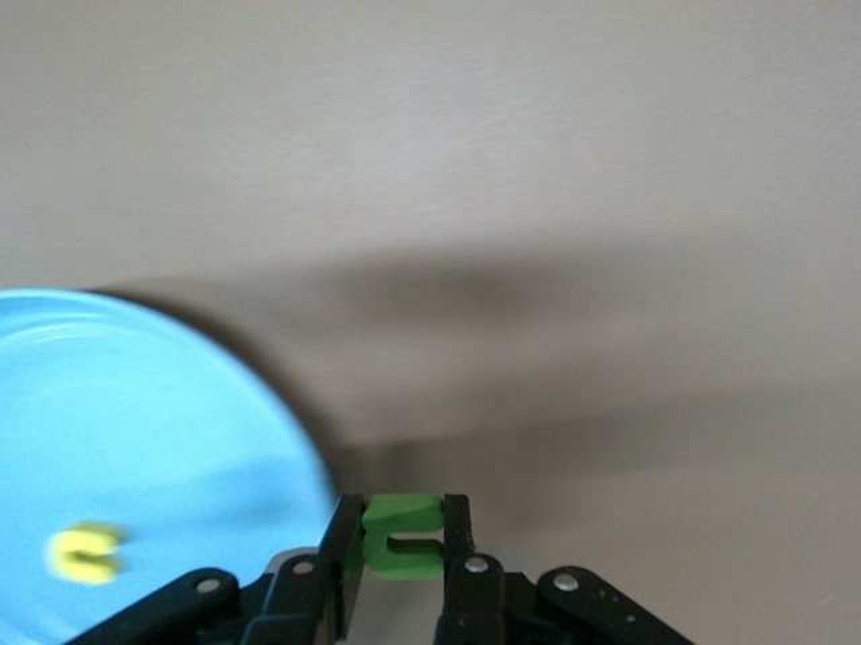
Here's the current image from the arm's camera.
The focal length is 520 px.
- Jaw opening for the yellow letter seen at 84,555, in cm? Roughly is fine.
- 3 cm.
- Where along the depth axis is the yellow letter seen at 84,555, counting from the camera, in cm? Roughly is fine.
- 21 cm.
